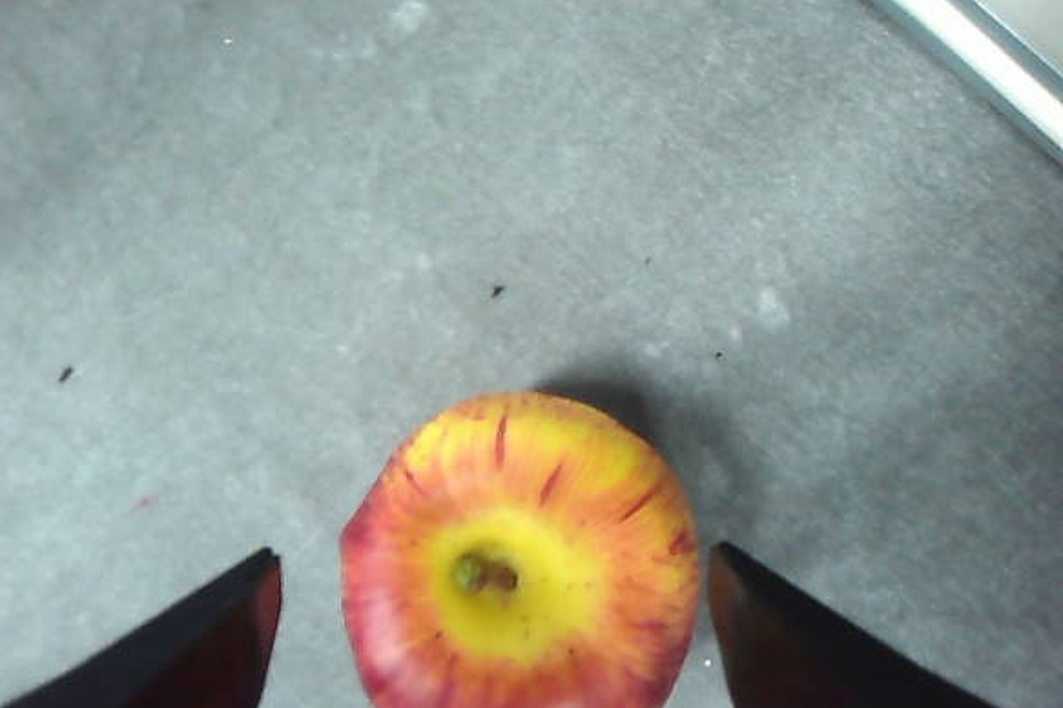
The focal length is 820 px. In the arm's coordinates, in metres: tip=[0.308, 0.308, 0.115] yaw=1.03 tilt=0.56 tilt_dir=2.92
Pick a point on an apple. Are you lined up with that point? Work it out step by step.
Apple: pixel (520, 579)
Going straight down, the gripper lands at: (521, 563)
Offset right in the image ≈ 0.000 m
Offset up in the image ≈ -0.002 m
Image right, in the arm's axes = (cos(yaw), sin(yaw)) = (cos(1.03), sin(1.03)) = (0.515, 0.857)
Image up, in the arm's axes = (-sin(yaw), cos(yaw)) = (-0.857, 0.515)
Move = offset right × image right + offset up × image up = 0.000 × (0.515, 0.857) + (-0.002) × (-0.857, 0.515) = (0.002, -0.001) m
Goal = tip + move = (0.308, 0.308) + (0.002, -0.001) = (0.310, 0.307) m
Length of the move = √(0.002² + (-0.001)²) = 0.002 m
Lined up (within 0.02 m)? 0.002 < 0.02, so yes
